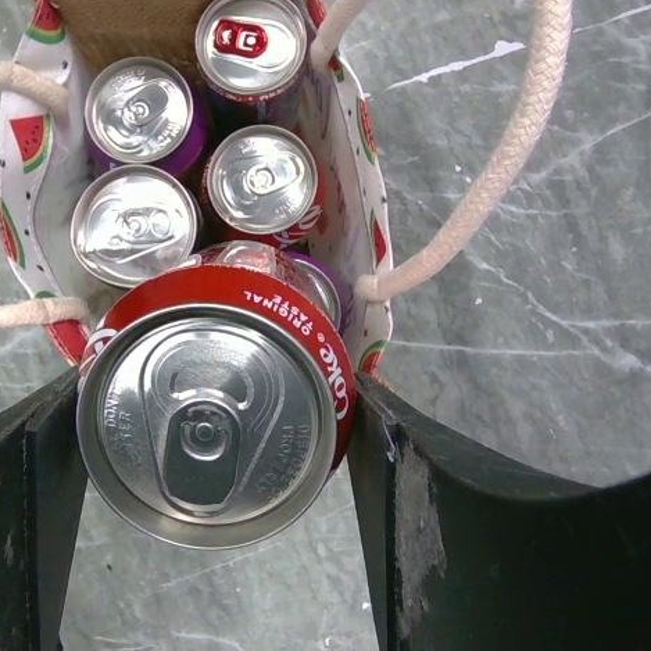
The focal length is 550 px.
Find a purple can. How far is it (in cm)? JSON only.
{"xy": [146, 115], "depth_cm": 26.8}
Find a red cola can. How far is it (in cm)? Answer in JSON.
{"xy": [217, 400], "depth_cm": 11.5}
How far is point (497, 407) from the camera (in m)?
0.373
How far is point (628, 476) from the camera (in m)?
0.369
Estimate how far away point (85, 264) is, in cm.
23.4
